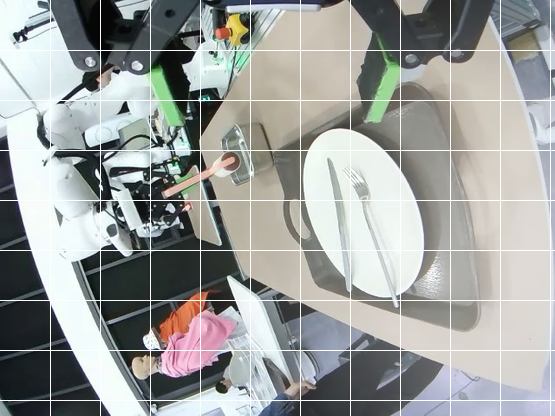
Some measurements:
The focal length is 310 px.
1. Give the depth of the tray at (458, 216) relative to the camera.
0.31 m.
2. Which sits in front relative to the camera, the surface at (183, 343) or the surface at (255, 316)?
The surface at (255, 316).
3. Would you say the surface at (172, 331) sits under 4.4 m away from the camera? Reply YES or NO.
YES.
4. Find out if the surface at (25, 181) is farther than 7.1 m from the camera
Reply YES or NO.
NO.
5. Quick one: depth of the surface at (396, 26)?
0.08 m.
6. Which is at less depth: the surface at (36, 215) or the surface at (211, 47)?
The surface at (211, 47).
